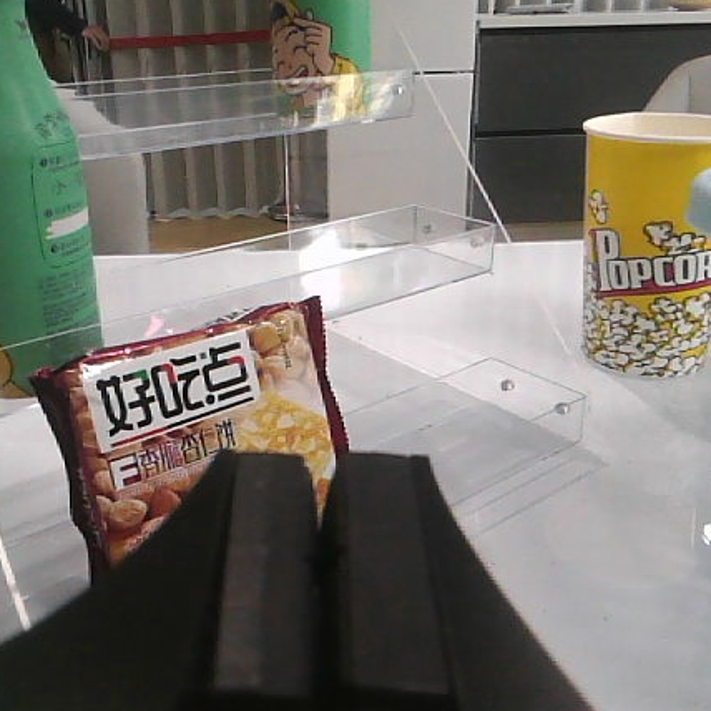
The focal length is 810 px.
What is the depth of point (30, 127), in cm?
33.6
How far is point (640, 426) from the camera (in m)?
0.538
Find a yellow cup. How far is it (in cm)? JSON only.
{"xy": [657, 271], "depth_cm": 56.4}
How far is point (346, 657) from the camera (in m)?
0.073
